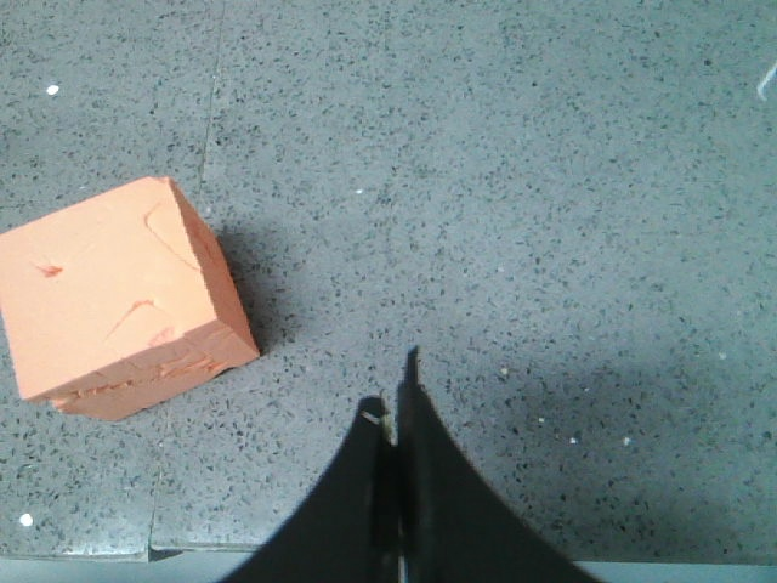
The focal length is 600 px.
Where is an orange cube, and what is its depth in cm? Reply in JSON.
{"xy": [115, 296], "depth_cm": 19.5}
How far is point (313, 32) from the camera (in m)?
0.304
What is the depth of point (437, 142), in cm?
28.0
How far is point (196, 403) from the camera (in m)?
0.242
